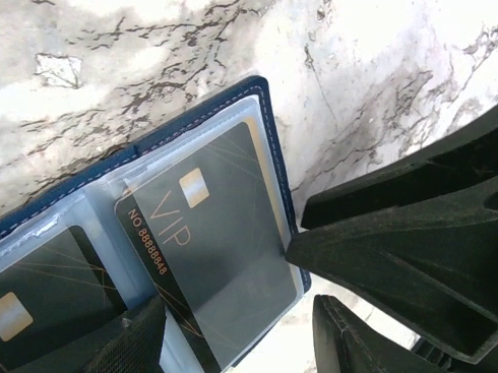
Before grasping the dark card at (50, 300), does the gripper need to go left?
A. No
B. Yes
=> B. Yes
